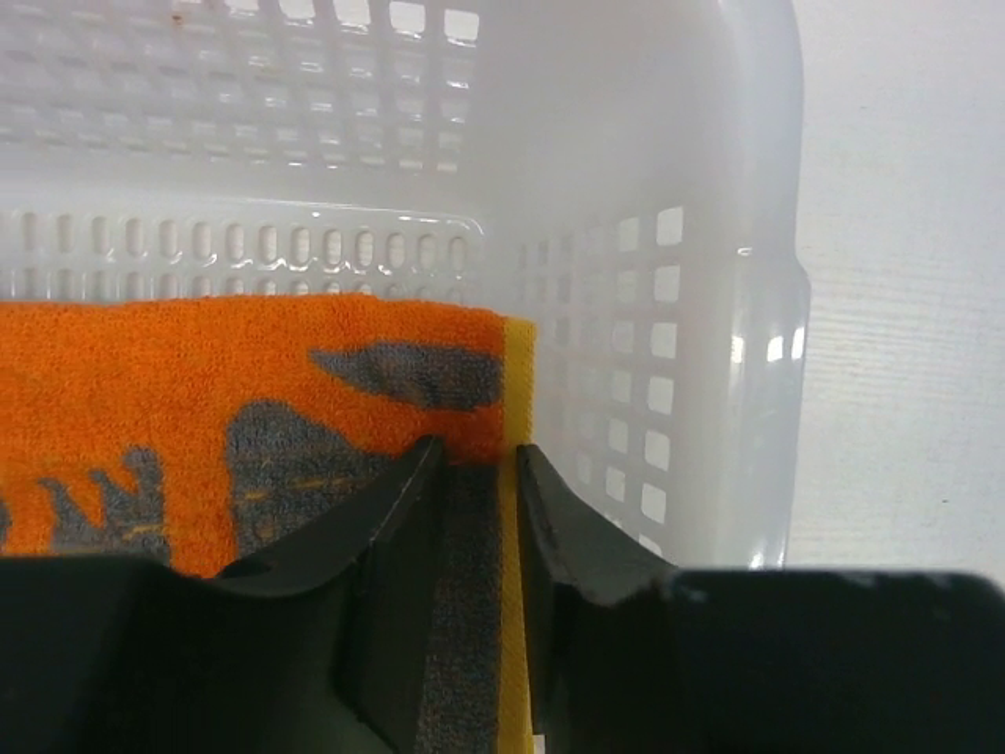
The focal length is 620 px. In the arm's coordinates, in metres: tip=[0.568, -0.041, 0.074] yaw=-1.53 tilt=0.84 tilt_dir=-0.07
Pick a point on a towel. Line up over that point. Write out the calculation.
Towel: pixel (179, 432)
Spot straight below the gripper: (478, 455)
Offset right in the image ≈ -0.069 m
Offset up in the image ≈ 0.006 m
Image right, in the arm's axes = (cos(yaw), sin(yaw)) = (cos(-1.53), sin(-1.53)) = (0.041, -0.999)
Image up, in the arm's axes = (-sin(yaw), cos(yaw)) = (0.999, 0.041)
Move = offset right * image right + offset up * image up = -0.069 * (0.041, -0.999) + 0.006 * (0.999, 0.041) = (0.003, 0.069) m
New position = tip + move = (0.568, -0.041) + (0.003, 0.069) = (0.571, 0.028) m
Length of the move = sqrt(0.003^2 + 0.069^2) = 0.069 m
Lined up to begin with (within 0.02 m)? 0.069 >= 0.02, so no
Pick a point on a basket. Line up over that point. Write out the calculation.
Basket: pixel (402, 118)
Spot straight below the gripper: (478, 455)
Offset right in the image ≈ -0.018 m
Offset up in the image ≈ 0.082 m
Image right, in the arm's axes = (cos(yaw), sin(yaw)) = (cos(-1.53), sin(-1.53)) = (0.041, -0.999)
Image up, in the arm's axes = (-sin(yaw), cos(yaw)) = (0.999, 0.041)
Move = offset right * image right + offset up * image up = -0.018 * (0.041, -0.999) + 0.082 * (0.999, 0.041) = (0.081, 0.021) m
New position = tip + move = (0.568, -0.041) + (0.081, 0.021) = (0.649, -0.020) m
Length of the move = sqrt(0.081^2 + 0.021^2) = 0.084 m
Lined up to begin with (within 0.02 m)? 0.084 >= 0.02, so no
